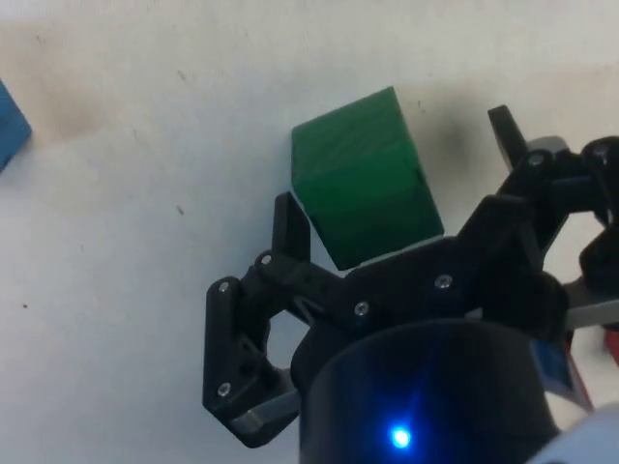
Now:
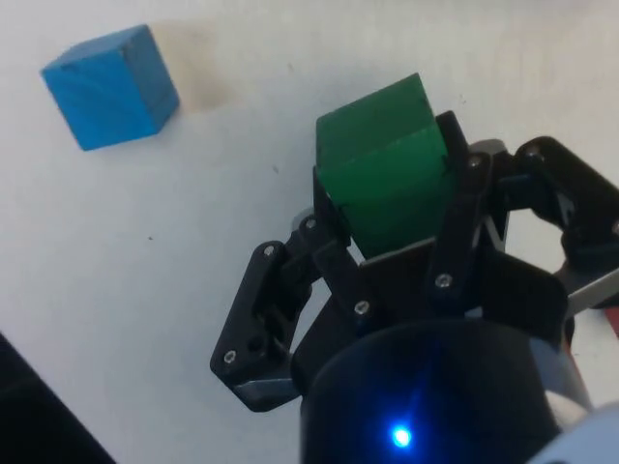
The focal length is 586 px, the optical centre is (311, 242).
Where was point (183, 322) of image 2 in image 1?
[87, 398]
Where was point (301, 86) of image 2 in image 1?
[200, 100]
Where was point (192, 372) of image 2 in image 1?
[110, 450]
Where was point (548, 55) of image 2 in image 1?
[536, 42]
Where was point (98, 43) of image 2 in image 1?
out of view
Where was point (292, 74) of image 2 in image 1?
[186, 85]
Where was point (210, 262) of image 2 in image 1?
[110, 327]
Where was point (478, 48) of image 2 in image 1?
[440, 37]
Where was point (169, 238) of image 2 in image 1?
[51, 303]
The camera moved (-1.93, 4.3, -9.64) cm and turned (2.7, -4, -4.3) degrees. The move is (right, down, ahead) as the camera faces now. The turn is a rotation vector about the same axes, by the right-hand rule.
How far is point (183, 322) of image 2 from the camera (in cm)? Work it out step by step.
In image 1: (87, 398)
Lens distortion: small
Corrected for the turn = (87, 398) rotated by (-2.7, 4, 4.3) degrees = (118, 408)
Shift in y = 408 - 322 = 86 px
Pixels from centre = 408 - 242 = 166 px
Depth = (focal length * move down - pixels from centre * move ahead) / shift = (586 * 4.3 - 166 * (-9.64)) / 86 = (2519.8 - (-1600.24)) / 86 = 4120.04 / 86 = 47.9 cm
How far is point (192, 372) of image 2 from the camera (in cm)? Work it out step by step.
In image 1: (110, 450)
Lens distortion: small
Corrected for the turn = (110, 450) rotated by (-2.7, 4, 4.3) degrees = (136, 462)
Shift in y = 462 - 372 = 90 px
Pixels from centre = 462 - 242 = 220 px
Depth = (focal length * move down - pixels from centre * move ahead) / shift = (586 * 4.3 - 220 * (-9.64)) / 90 = (2519.8 - (-2120.8)) / 90 = 4640.6 / 90 = 51.6 cm
